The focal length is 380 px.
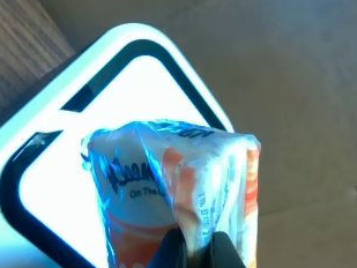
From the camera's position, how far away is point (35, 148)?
0.116 metres

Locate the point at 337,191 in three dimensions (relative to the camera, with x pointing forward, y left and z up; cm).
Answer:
(23.1, -10.0, -3.6)

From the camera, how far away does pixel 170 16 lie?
0.704ft

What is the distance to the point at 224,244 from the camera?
3.30 inches

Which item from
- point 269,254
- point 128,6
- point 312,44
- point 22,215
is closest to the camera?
point 22,215

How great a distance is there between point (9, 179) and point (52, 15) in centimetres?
14.7

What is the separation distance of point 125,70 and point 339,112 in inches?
5.07

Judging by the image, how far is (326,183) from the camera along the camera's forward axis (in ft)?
0.759

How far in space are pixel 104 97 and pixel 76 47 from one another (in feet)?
0.384

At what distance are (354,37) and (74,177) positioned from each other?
14.8cm

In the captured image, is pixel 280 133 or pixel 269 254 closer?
pixel 280 133

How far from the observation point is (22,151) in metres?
0.113

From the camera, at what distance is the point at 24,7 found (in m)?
0.214

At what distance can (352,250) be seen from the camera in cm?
25.1

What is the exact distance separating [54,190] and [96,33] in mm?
146

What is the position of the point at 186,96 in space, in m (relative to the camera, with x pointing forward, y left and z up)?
(0.157, -0.004, 0.016)

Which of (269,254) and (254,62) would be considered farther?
(269,254)

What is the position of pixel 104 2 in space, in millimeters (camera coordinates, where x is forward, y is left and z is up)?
(226, 44, 80)

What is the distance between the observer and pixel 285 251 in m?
0.275

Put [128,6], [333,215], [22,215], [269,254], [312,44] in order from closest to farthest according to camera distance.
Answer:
[22,215]
[312,44]
[128,6]
[333,215]
[269,254]

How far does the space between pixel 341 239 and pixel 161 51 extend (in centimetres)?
18.6

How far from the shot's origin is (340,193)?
23.1 cm

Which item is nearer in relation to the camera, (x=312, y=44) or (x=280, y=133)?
(x=312, y=44)
